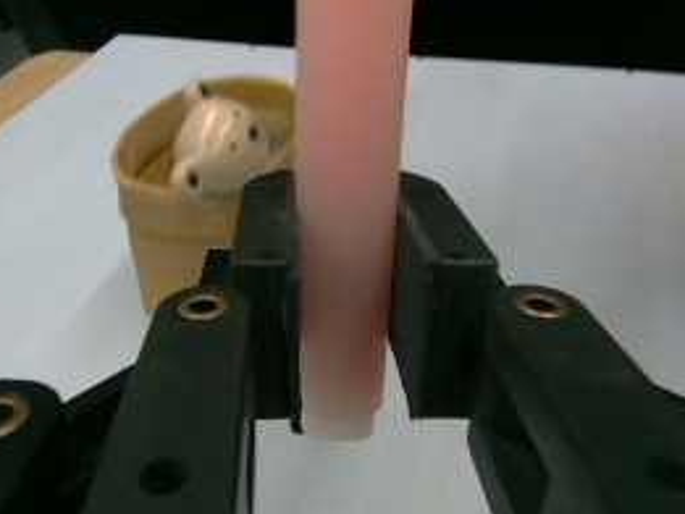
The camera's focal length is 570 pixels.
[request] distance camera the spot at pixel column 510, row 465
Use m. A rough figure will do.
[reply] 0.08 m
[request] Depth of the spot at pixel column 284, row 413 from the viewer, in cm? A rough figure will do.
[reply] 9 cm
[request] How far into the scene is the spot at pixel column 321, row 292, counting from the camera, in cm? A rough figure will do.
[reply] 10 cm
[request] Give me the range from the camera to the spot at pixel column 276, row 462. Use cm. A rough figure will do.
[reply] 19 cm
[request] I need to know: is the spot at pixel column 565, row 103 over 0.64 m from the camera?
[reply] nope
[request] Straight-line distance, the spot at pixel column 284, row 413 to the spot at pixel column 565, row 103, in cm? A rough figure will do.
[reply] 30 cm
